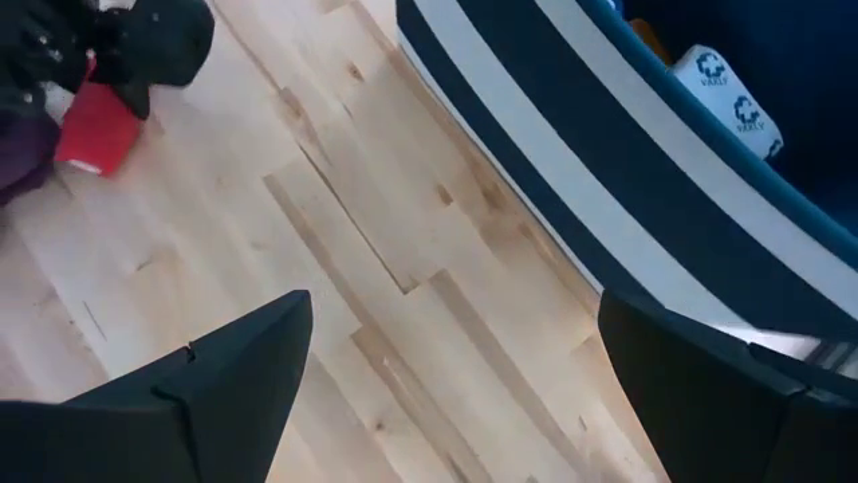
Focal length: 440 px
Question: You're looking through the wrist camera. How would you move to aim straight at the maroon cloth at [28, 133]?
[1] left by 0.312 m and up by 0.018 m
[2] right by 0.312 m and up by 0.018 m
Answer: 1

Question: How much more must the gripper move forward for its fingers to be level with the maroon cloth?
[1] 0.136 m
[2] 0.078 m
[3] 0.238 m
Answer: 3

